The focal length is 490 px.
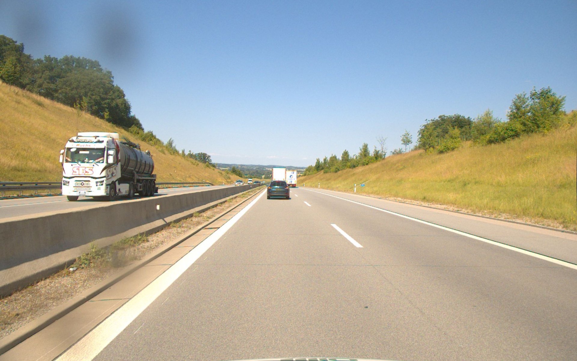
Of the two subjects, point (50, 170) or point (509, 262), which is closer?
point (509, 262)

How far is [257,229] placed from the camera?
14985mm

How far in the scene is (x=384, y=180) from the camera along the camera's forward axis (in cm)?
6206

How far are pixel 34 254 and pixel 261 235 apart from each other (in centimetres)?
723

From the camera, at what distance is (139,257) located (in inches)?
360

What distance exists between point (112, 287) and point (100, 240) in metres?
2.53

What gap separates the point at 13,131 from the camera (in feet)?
172

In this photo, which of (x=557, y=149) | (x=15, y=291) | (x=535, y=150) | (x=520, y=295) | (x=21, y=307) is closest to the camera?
(x=21, y=307)

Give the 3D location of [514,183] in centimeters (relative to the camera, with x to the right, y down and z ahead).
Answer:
(1278, 36, 2808)

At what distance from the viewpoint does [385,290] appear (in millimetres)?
6830

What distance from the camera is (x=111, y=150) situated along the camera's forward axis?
28.9 m

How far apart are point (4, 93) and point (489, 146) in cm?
7328

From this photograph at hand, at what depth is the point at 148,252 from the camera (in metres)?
9.94

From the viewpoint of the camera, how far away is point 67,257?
302 inches

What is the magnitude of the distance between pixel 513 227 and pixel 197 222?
36.0 feet

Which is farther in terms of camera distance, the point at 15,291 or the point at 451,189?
the point at 451,189

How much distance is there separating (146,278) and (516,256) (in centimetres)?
730

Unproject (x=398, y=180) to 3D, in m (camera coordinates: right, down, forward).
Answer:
(11.94, 0.25, 54.82)

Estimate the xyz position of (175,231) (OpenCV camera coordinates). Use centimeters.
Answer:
(-334, 146, 1374)

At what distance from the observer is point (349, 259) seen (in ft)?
30.9

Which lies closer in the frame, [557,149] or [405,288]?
[405,288]

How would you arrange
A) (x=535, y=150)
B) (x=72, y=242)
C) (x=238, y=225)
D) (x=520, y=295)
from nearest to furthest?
(x=520, y=295) → (x=72, y=242) → (x=238, y=225) → (x=535, y=150)

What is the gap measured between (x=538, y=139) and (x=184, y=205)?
28.2m
